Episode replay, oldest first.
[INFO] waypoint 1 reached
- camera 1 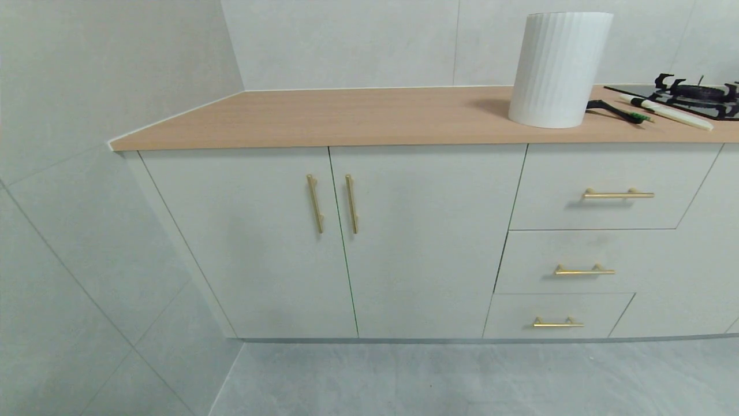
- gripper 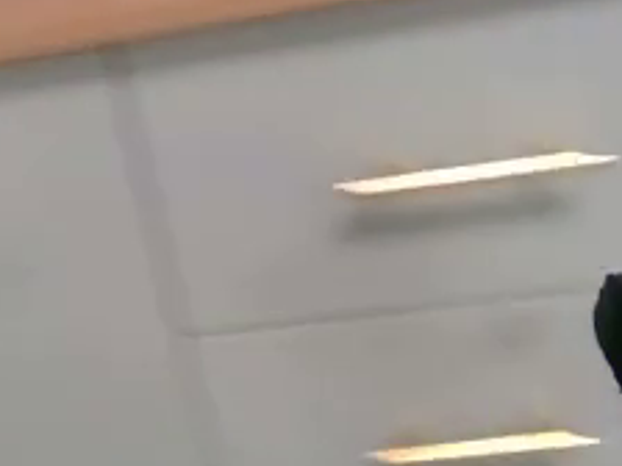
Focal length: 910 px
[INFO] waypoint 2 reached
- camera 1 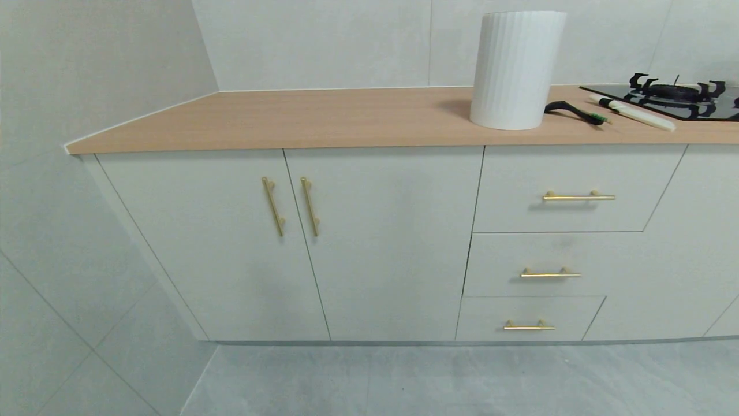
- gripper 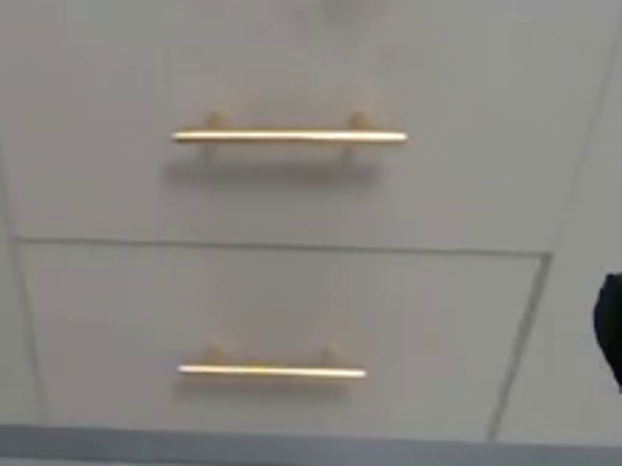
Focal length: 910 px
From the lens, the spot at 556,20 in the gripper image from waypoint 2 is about 609 mm away.
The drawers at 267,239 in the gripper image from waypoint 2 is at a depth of 703 mm.
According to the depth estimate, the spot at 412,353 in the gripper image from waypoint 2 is 780 mm from the camera.
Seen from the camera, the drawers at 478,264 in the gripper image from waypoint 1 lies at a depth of 650 mm.
